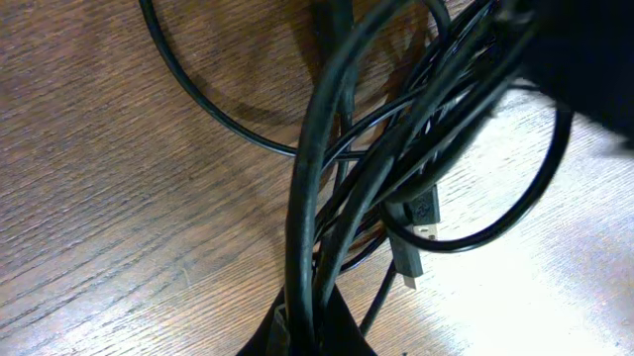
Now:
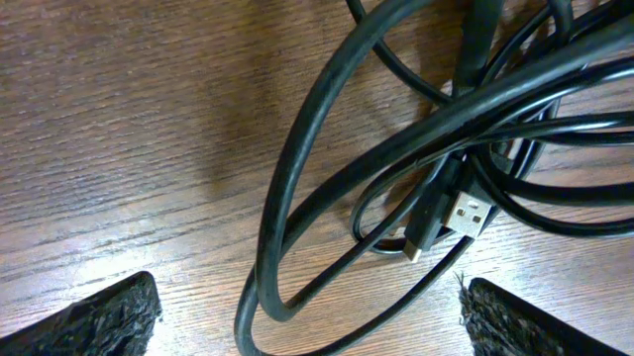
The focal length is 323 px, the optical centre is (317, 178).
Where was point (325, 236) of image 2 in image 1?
[220, 261]
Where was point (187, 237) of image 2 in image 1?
[77, 302]
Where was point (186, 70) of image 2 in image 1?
[14, 142]
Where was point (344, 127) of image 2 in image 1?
[198, 156]
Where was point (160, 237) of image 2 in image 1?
[47, 310]
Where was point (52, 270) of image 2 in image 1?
out of view
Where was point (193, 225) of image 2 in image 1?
[79, 288]
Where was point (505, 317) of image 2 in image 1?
on the gripper
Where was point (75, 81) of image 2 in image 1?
out of view
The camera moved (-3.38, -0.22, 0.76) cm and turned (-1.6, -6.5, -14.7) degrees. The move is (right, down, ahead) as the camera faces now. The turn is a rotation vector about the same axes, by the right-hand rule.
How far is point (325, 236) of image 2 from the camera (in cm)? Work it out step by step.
Match in image 1: (220, 261)
Lens distortion: small
Without the rotation = (220, 261) rotated by (1.6, 6.5, 14.7) degrees = (243, 228)
Disparity in x = 243 - 325 = -82 px
Pixels from centre = 243 - 317 = -74 px
Depth = (focal length × move right - pixels from centre × move ahead) / disparity = (323 × (-3.38) - (-74) × 0.76) / (-82) = (-1091.74 - (-56.24)) / (-82) = -1035.5 / (-82) = 12.6 cm
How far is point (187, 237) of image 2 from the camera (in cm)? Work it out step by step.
Match in image 1: (77, 302)
Lens distortion: small
Without the rotation = (77, 302) rotated by (1.6, 6.5, 14.7) degrees = (111, 228)
Disparity in x = 111 - 187 = -76 px
Pixels from centre = 111 - 317 = -206 px
Depth = (focal length × move right - pixels from centre × move ahead) / disparity = (323 × (-3.38) - (-206) × 0.76) / (-76) = (-1091.74 - (-156.56)) / (-76) = -935.18 / (-76) = 12.3 cm
